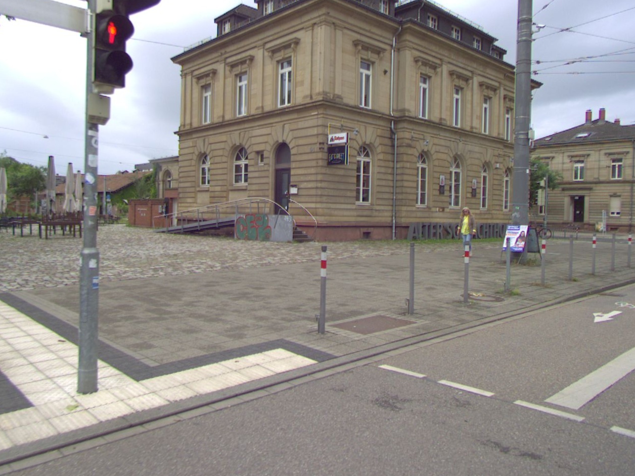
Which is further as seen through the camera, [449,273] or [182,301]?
[449,273]

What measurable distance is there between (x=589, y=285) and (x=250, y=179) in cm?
1631

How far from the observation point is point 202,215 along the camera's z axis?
27.9 meters

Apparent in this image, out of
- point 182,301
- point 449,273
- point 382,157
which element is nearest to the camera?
point 182,301

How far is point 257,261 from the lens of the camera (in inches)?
557

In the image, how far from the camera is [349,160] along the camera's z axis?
899 inches

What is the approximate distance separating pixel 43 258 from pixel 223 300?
906cm

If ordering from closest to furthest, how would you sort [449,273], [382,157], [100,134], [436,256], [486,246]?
[100,134]
[449,273]
[436,256]
[486,246]
[382,157]

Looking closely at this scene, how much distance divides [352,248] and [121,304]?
458 inches

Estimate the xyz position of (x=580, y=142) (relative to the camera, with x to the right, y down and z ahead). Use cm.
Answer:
(2919, -1036, 6007)

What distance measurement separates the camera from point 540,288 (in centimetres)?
1133

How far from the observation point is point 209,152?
2746 centimetres

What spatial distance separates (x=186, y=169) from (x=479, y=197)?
17209mm

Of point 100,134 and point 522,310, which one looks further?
point 522,310

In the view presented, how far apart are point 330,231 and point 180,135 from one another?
12.9 meters

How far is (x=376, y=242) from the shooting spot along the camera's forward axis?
21.9 meters

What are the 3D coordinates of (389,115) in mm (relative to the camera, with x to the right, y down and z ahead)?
(3381, -5628, 24471)

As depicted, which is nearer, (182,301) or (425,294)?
(182,301)

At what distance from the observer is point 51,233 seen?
88.3 ft

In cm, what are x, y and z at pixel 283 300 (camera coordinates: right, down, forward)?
(-60, 104, 870)

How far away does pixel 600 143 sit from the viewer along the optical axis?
193ft

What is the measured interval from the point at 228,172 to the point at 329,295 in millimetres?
18217

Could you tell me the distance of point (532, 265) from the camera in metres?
15.8
